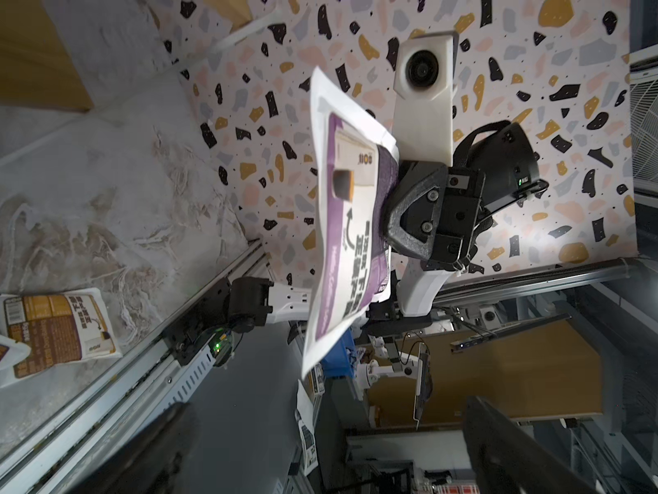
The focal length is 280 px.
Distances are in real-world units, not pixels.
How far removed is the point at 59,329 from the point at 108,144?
0.911 ft

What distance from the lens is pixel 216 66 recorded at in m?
0.684

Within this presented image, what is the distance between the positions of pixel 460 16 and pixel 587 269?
60.2cm

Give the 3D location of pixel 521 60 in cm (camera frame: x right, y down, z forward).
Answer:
(40.6, -36.6, 59.7)

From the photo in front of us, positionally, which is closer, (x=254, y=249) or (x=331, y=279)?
(x=331, y=279)

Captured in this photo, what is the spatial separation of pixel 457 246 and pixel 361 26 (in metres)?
0.594

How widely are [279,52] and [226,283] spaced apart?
50.9cm

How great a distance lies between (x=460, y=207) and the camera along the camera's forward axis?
0.221 metres

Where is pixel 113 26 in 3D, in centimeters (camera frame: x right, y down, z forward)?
(-38.1, -36.5, 50.5)

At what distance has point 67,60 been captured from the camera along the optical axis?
0.820 feet

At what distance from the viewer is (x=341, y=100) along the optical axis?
0.335 ft

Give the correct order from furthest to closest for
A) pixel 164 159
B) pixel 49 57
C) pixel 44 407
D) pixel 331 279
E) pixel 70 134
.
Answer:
pixel 164 159, pixel 70 134, pixel 44 407, pixel 49 57, pixel 331 279

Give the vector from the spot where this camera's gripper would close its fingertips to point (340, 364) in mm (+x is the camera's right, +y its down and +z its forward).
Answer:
(42, 352, 913)

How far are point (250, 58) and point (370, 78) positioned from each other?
285mm

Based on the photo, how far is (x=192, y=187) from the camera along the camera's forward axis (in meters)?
0.598

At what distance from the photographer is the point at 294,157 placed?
730mm

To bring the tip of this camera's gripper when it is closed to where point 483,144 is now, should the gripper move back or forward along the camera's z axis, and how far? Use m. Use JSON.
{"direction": "forward", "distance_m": 0.177}

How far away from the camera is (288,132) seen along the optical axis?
2.337ft

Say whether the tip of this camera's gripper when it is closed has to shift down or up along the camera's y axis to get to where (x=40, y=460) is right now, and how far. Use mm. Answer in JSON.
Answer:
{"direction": "down", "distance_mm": 157}

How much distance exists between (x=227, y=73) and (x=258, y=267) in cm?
45.6

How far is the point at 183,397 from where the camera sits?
1.499 feet

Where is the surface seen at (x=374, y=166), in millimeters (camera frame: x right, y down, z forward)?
(22, -35, 131)

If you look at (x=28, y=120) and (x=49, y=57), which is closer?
(x=49, y=57)

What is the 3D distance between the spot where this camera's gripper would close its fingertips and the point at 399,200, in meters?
0.115

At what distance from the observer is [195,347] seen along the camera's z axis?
490 mm

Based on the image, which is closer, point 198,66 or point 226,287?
point 226,287

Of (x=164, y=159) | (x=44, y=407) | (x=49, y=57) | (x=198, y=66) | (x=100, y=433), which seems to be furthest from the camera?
(x=198, y=66)
